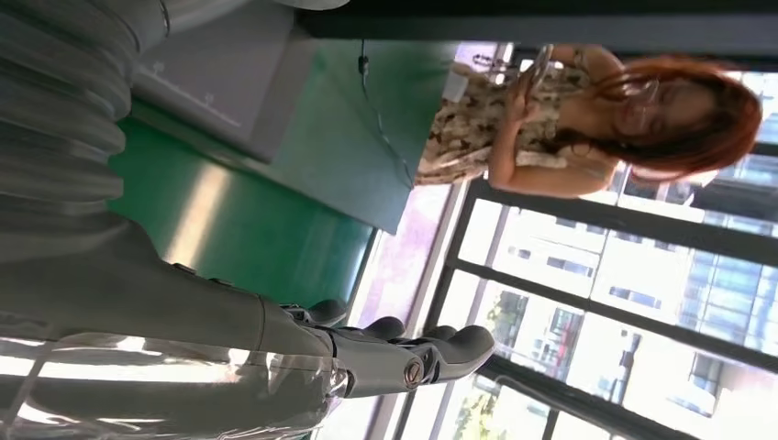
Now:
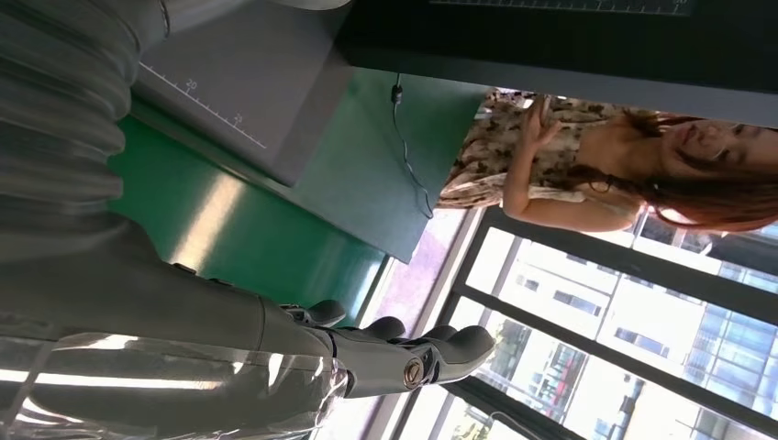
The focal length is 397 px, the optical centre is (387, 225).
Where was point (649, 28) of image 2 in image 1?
out of view
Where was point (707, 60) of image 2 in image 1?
out of view
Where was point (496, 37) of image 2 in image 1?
out of view
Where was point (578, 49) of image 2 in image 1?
out of view
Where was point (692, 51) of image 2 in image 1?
out of view
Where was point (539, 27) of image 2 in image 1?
out of view
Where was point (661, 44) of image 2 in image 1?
out of view
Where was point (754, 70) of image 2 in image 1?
out of view
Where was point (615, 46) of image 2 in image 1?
out of view
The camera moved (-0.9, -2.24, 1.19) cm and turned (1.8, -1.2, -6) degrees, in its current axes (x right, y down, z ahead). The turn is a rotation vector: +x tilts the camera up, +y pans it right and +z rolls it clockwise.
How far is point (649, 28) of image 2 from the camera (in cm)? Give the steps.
In image 1: out of view, so can't triangulate
Depth ≈ 23.2 cm
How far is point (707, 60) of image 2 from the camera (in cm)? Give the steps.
In image 1: out of view, so can't triangulate
Depth ≈ 21.3 cm
